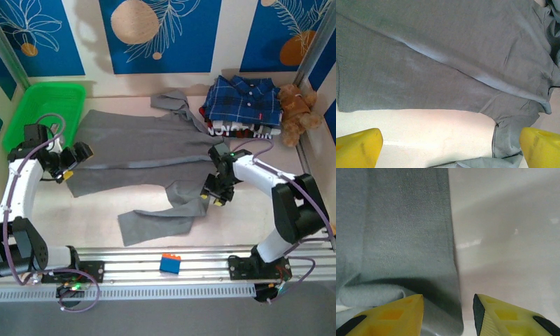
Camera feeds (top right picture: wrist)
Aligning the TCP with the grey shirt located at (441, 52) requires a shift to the left.
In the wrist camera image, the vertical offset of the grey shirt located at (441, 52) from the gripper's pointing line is 14 millimetres up.
